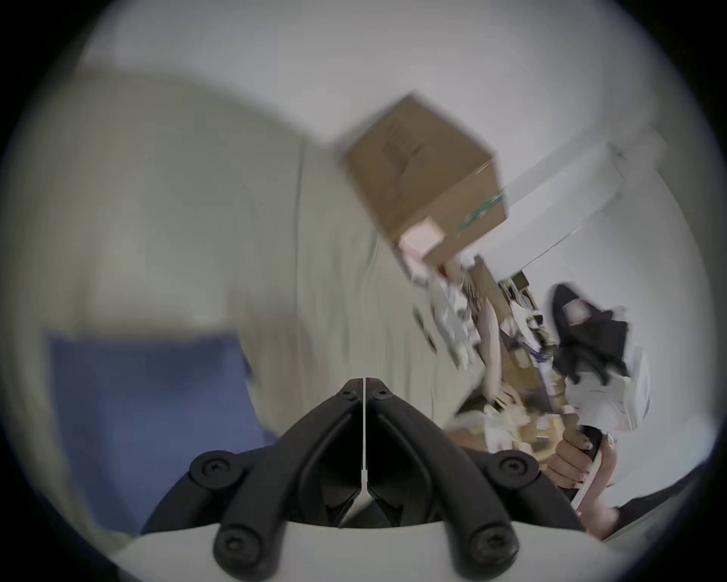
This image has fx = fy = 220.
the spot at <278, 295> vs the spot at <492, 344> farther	The spot at <492, 344>
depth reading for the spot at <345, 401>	8.5 centimeters
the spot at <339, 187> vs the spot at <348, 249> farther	The spot at <339, 187>
